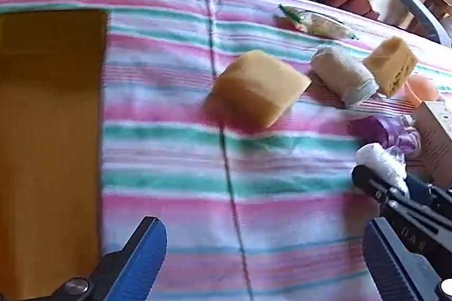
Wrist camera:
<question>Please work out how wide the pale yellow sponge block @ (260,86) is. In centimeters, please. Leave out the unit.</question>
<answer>6.6</answer>
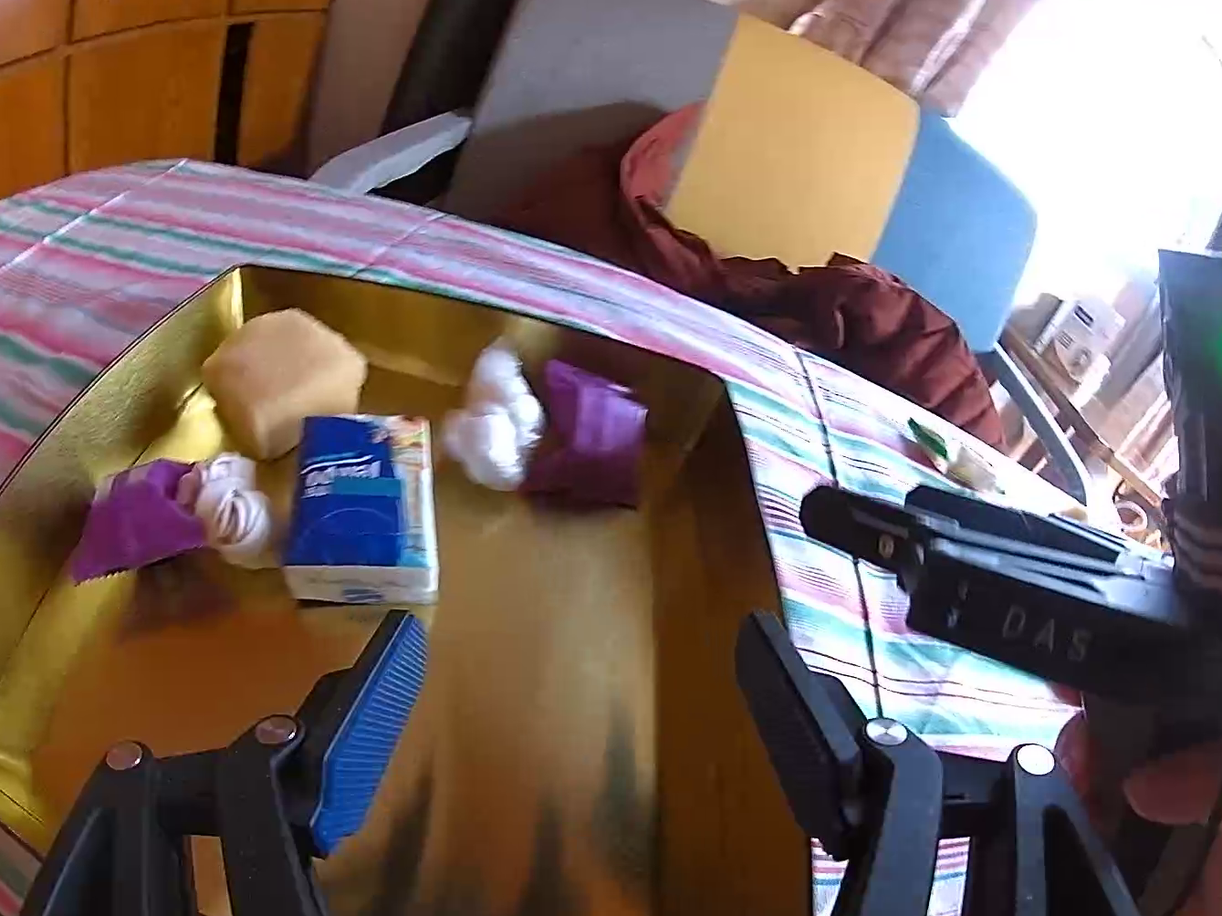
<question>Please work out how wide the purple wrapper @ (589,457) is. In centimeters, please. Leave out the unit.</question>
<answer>4.3</answer>
